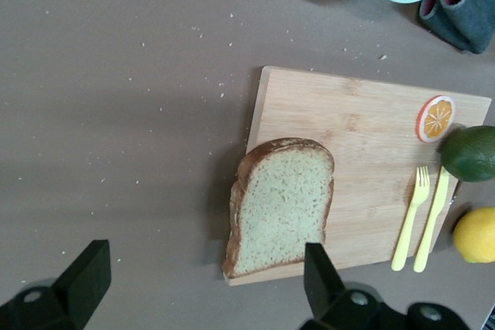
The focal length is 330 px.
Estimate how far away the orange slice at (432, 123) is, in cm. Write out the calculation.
Physical size ≈ 5.8 cm
Opposite edges: (424, 141), (446, 95)
Apparent size = √((446 − 424)² + (141 − 95)²) = 51 px
Depth = focal length × physical size / apparent size = 330 × 5.8 / 51 = 37.5 cm
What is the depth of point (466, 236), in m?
0.479
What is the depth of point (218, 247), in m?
0.351
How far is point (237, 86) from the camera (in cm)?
30.0
